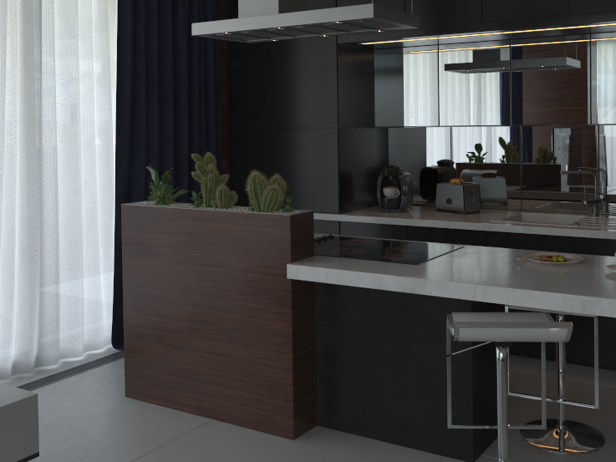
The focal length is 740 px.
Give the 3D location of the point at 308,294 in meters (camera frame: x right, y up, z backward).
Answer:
(0.01, -0.28, -3.31)

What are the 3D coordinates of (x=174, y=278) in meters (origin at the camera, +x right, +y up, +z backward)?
(-0.63, -0.22, -3.58)

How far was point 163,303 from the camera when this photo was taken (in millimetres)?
3645

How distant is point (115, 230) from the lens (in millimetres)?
4601

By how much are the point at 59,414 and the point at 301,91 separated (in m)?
2.42

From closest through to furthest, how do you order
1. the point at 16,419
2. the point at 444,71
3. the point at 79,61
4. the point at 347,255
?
the point at 16,419 < the point at 347,255 < the point at 79,61 < the point at 444,71

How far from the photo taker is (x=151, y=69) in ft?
15.4

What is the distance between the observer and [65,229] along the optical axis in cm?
439

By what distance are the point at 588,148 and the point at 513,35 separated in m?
0.87

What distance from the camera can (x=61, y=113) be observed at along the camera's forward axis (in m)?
4.29

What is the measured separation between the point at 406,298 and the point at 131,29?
100 inches

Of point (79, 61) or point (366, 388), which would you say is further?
point (79, 61)

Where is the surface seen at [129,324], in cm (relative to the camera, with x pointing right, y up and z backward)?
(-88, -45, -379)

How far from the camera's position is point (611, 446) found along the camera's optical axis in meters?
3.11

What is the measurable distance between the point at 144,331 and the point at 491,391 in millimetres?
1680

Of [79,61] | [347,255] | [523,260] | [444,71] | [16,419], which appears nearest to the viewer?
[16,419]

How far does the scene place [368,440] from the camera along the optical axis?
3259 millimetres

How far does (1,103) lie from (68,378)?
1508mm

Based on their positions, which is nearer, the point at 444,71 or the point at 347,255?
the point at 347,255

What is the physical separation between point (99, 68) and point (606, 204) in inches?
126

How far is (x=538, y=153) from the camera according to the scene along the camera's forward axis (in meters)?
4.69

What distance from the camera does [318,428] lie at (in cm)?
341

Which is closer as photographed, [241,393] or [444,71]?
[241,393]
